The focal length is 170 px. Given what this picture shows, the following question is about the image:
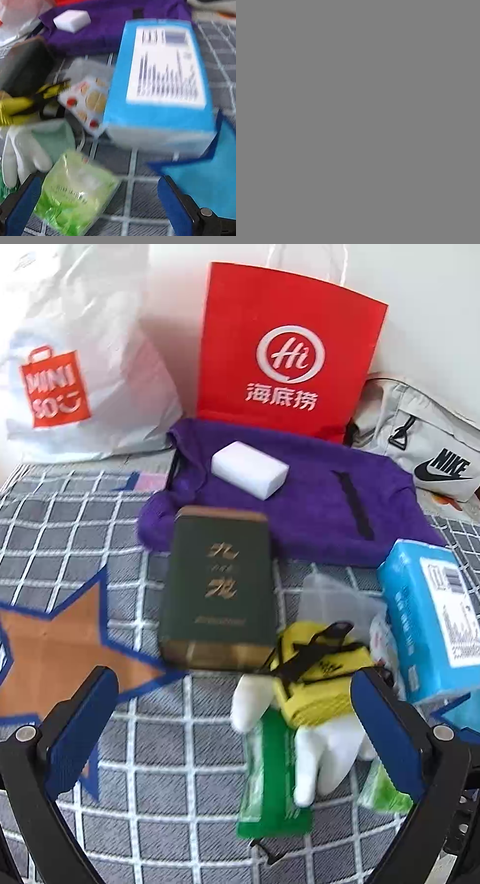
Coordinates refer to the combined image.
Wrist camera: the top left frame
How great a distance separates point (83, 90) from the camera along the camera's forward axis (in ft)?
0.577

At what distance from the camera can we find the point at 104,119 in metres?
0.128

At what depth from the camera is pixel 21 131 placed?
13.9 centimetres

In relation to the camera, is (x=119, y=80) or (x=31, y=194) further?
(x=119, y=80)

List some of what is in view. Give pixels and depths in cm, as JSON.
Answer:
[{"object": "green crinkly packet", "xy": [72, 197], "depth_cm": 12.6}]

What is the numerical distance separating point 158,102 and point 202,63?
67mm

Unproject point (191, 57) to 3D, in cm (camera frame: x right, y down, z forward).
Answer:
(7.1, -5.8, 14.2)

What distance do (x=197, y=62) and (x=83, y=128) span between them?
0.139m

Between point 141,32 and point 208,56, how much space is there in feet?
0.390

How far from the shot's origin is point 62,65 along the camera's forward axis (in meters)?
0.263

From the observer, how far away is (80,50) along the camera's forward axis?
9.93 inches

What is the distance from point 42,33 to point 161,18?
268 millimetres

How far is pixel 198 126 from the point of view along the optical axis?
110 mm

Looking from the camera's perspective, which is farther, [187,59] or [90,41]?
[90,41]

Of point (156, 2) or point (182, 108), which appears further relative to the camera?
point (156, 2)

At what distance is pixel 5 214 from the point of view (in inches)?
2.20

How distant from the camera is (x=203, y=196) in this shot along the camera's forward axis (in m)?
0.127

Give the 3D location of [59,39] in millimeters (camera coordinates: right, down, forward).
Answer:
(-120, -171, 314)
